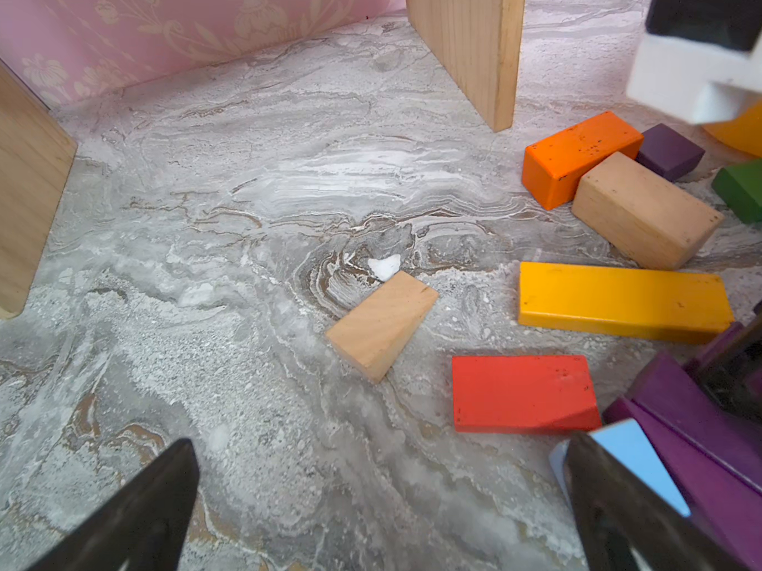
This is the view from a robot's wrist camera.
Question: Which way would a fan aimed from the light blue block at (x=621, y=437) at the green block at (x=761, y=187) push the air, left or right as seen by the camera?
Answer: right

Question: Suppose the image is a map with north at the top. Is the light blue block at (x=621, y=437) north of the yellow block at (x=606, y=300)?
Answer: no

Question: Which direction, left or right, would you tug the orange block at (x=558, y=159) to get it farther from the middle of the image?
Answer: right

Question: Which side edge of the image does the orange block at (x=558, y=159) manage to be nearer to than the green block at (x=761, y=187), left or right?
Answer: left

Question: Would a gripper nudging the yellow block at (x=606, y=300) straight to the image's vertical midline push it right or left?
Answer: left

